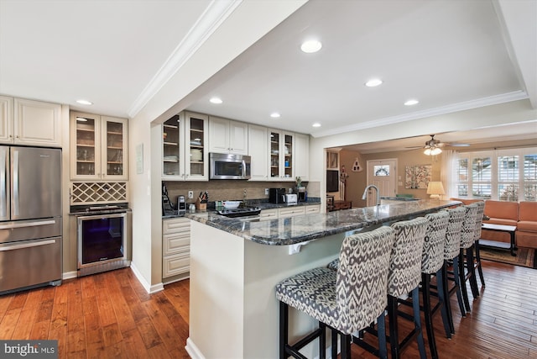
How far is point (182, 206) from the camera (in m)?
3.531
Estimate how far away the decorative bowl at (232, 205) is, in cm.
393.6
